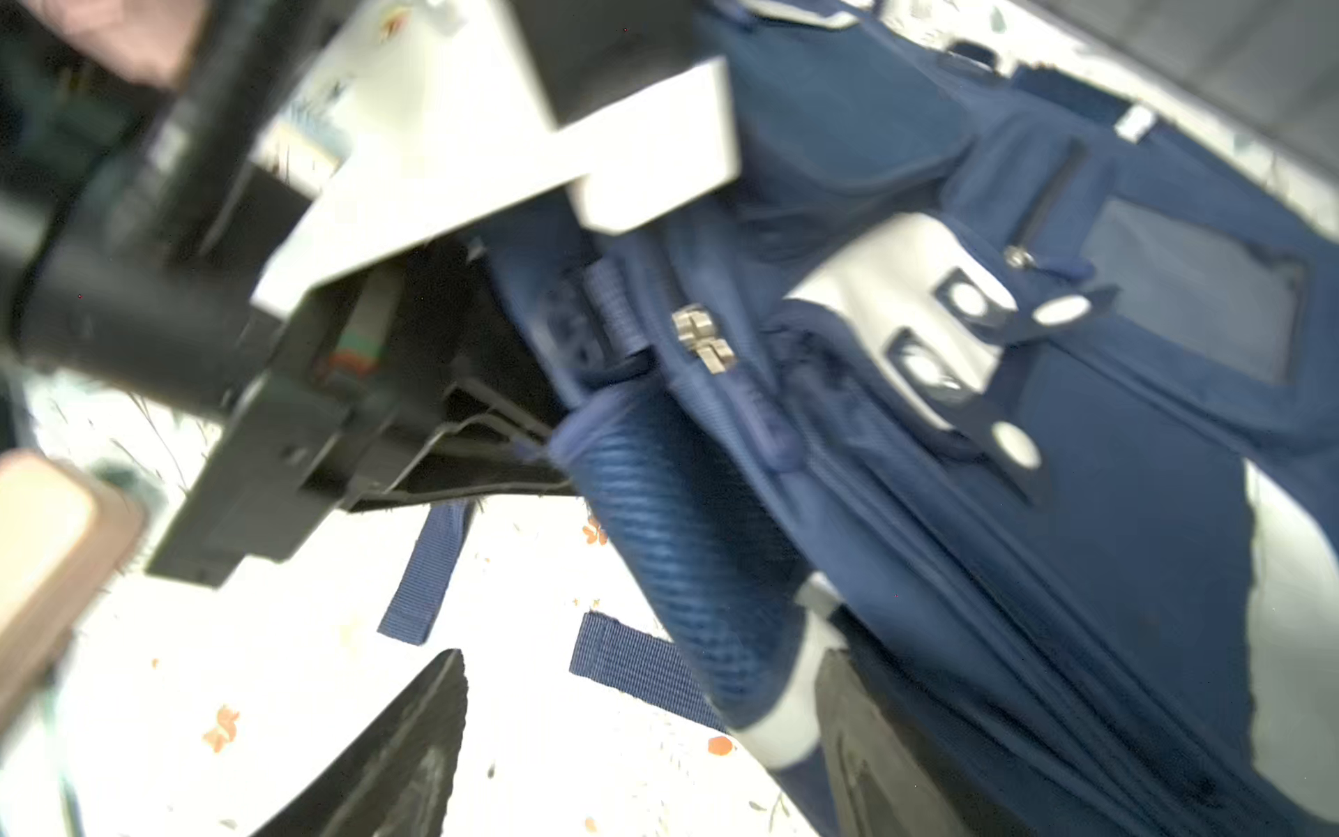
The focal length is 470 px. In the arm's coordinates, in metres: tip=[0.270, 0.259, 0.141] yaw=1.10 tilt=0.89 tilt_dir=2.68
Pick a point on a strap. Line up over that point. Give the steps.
Strap: at (645, 667)
Going straight down, the gripper lands at: (645, 650)
Error right in the picture ≈ 0.000 m
Error up in the picture ≈ -0.007 m
Picture right, in the arm's axes = (cos(yaw), sin(yaw)) = (cos(1.10), sin(1.10)) = (0.454, 0.891)
Picture up, in the arm's axes = (-sin(yaw), cos(yaw)) = (-0.891, 0.454)
Move = error right * picture right + error up * picture up = 0.000 * (0.454, 0.891) + (-0.007) * (-0.891, 0.454) = (0.006, -0.003) m
New position = tip + move = (0.270, 0.259) + (0.006, -0.003) = (0.276, 0.256) m
Length of the move = sqrt(0.006^2 + (-0.003)^2) = 0.007 m
Already lined up (within 0.02 m)? 0.007 < 0.02, so yes
